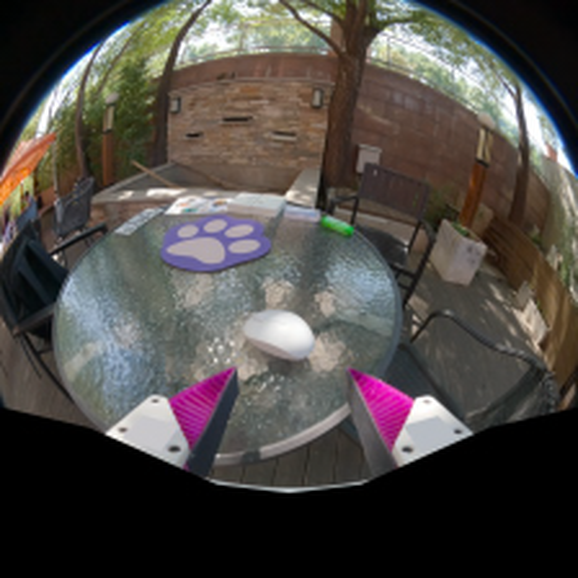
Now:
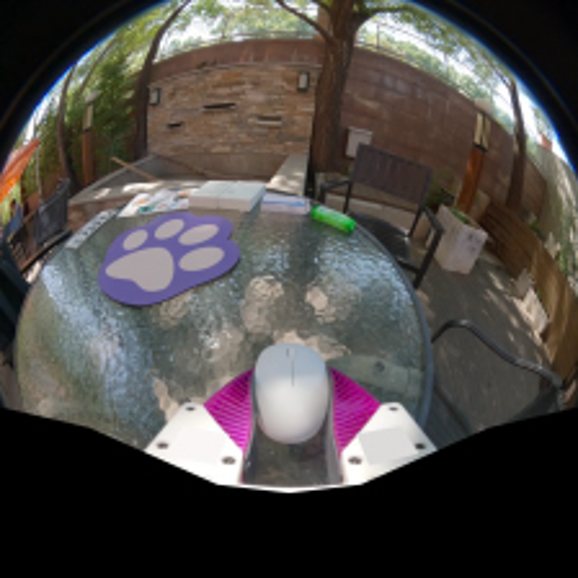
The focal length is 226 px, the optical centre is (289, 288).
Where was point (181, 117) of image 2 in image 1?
[201, 127]
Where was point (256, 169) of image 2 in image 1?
[271, 182]
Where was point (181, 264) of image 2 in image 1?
[230, 249]
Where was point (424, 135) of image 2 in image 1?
[431, 152]
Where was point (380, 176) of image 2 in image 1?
[384, 193]
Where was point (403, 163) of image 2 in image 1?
[405, 181]
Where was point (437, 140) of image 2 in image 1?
[443, 157]
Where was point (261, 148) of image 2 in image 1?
[276, 162]
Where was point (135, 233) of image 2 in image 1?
[186, 227]
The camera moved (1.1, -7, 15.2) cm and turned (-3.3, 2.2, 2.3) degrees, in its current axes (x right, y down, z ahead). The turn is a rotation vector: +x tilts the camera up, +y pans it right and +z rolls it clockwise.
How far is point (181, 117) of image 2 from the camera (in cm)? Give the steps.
In image 1: (201, 127)
Lens distortion: too large to triangulate
Depth ≈ 227.6 cm
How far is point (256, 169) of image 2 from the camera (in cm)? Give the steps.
In image 1: (271, 182)
Lens distortion: too large to triangulate
Depth ≈ 286.4 cm
